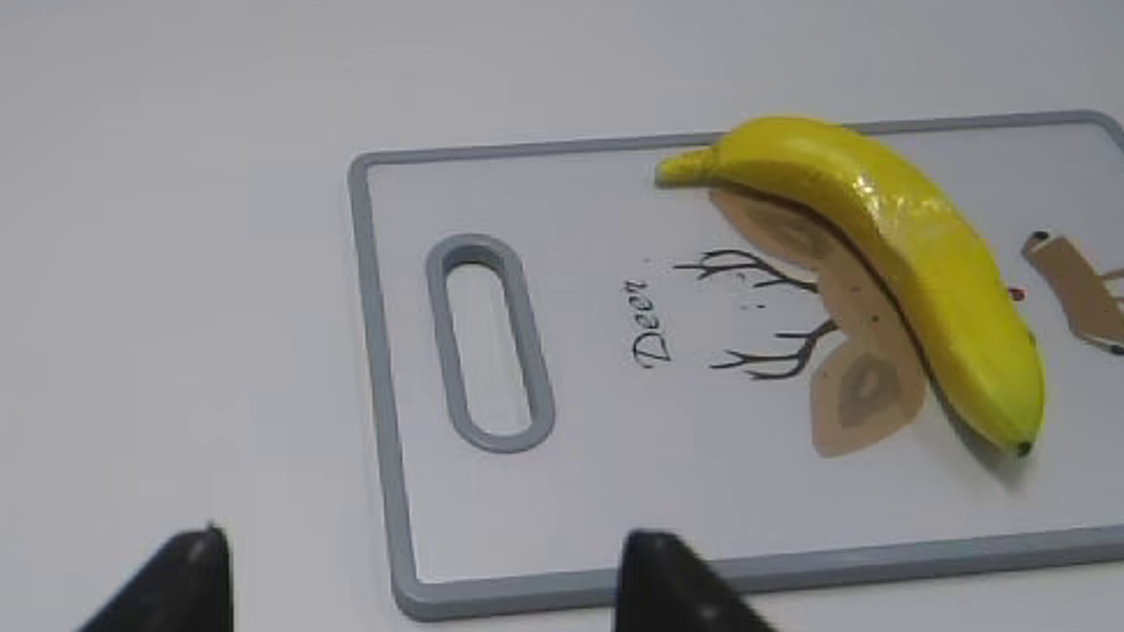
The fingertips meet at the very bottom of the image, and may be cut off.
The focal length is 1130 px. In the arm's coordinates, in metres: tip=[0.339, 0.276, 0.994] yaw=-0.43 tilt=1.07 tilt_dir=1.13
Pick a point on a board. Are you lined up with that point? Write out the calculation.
Board: pixel (422, 491)
Spot straight below the gripper: below the image
Error right in the image ≈ 0.008 m
Error up in the image ≈ 0.164 m
Image right, in the arm's axes = (cos(yaw), sin(yaw)) = (cos(-0.43), sin(-0.43)) = (0.909, -0.417)
Image up, in the arm's axes = (-sin(yaw), cos(yaw)) = (0.417, 0.909)
Move = error right * image right + error up * image up = 0.008 * (0.909, -0.417) + 0.164 * (0.417, 0.909) = (0.076, 0.146) m
New position = tip + move = (0.339, 0.276) + (0.076, 0.146) = (0.415, 0.422) m
Distance to move = sqrt(0.076^2 + 0.146^2) = 0.165 m
Lined up (within 0.02 m)? 0.165 >= 0.02, so no
